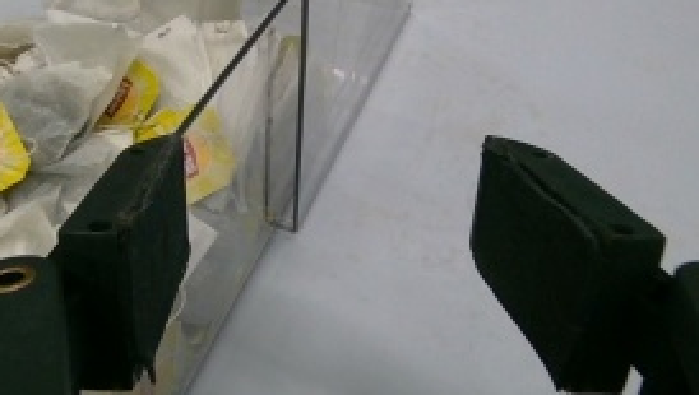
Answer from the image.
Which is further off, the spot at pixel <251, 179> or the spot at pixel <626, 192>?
The spot at pixel <626, 192>
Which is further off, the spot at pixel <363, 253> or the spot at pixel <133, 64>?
The spot at pixel <363, 253>
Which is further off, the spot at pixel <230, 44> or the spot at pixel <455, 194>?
The spot at pixel <455, 194>
